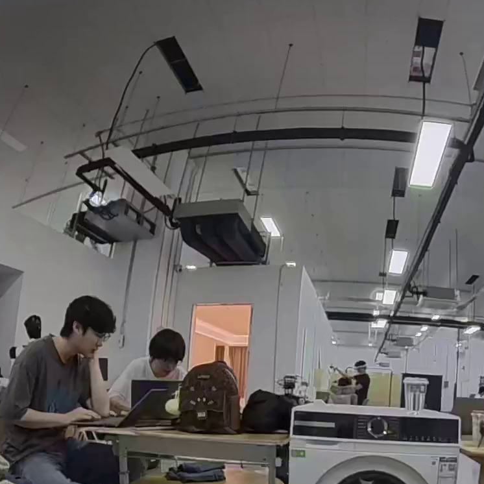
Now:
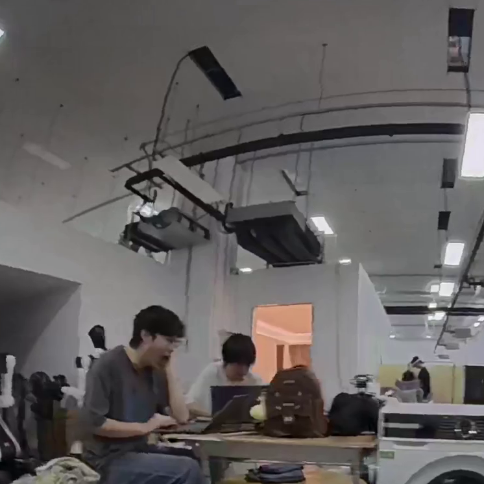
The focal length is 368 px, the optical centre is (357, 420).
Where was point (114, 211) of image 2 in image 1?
[64, 199]
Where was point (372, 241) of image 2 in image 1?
[318, 245]
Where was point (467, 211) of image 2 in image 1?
[414, 221]
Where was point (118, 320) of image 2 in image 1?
[54, 311]
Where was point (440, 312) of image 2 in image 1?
[383, 320]
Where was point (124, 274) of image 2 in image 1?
[67, 265]
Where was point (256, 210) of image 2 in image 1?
[204, 207]
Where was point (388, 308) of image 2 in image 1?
[330, 313]
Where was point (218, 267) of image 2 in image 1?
[162, 263]
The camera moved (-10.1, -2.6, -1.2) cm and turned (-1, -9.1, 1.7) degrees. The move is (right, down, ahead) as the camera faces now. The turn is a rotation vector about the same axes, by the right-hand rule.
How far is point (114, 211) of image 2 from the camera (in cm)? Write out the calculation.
Same point in image 1: (64, 199)
Lens distortion: too large to triangulate
Depth by eye ≈ 457.2 cm
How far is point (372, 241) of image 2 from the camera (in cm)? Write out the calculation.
Same point in image 1: (318, 245)
Lens distortion: too large to triangulate
Depth by eye ≈ 747.1 cm
